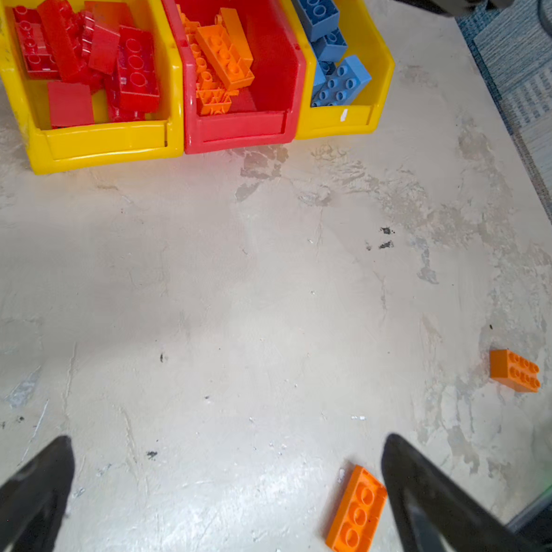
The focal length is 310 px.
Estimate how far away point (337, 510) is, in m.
0.266
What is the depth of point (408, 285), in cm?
36.0
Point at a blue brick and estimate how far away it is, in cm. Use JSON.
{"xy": [330, 49], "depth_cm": 35.4}
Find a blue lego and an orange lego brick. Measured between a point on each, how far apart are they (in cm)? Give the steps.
Blue lego: pixel (349, 80), depth ≈ 33.0 cm
Orange lego brick: pixel (355, 525), depth ≈ 25.9 cm
Gap in the image plane ≈ 38.5 cm
Depth gap = 33.0 - 25.9 = 7.1 cm
Total distance = √(gap in the image plane² + depth gap²) = √(38.5² + 7.1²) = 39.1 cm
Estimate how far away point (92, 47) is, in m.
0.244
